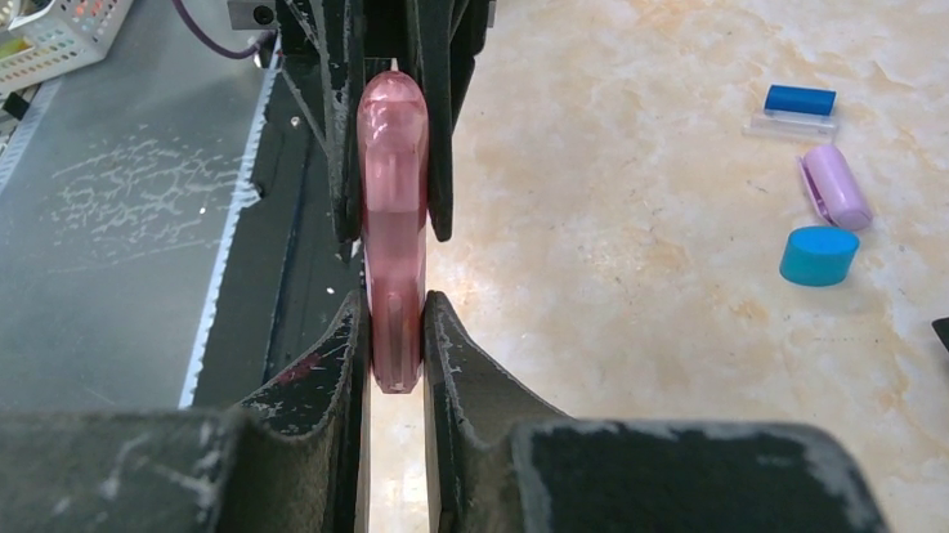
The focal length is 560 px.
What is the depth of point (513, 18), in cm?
44.6
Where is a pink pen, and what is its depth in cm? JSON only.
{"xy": [392, 113], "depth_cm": 9.6}
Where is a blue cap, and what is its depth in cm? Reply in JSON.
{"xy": [820, 249], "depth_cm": 24.1}
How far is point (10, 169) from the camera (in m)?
0.639
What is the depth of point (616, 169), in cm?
33.7
